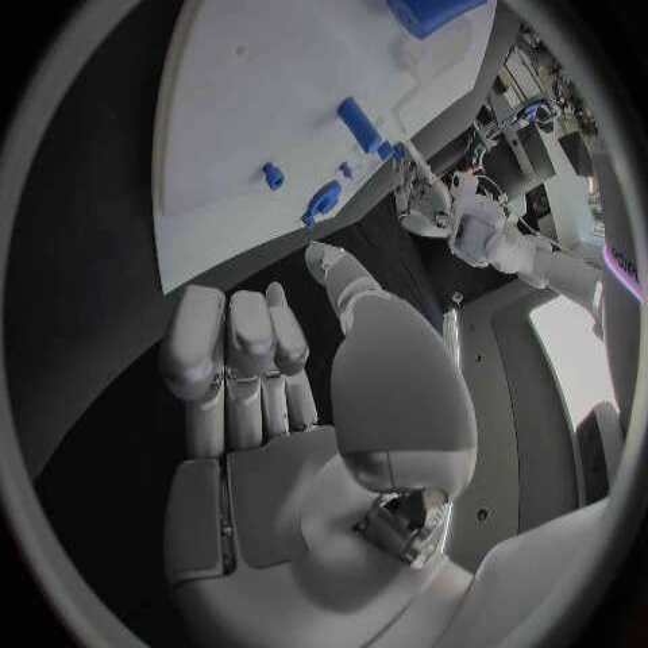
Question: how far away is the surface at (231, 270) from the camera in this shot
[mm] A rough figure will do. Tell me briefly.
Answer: The surface at (231, 270) sits about 274 mm away.

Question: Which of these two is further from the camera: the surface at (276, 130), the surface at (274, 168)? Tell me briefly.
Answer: The surface at (274, 168) is further away.

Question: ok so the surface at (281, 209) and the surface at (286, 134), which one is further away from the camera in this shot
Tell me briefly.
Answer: the surface at (281, 209)

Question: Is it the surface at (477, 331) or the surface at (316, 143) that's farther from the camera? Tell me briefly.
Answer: That would be the surface at (477, 331).

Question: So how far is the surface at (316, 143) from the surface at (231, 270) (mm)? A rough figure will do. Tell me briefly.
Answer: They're about 210 mm apart.

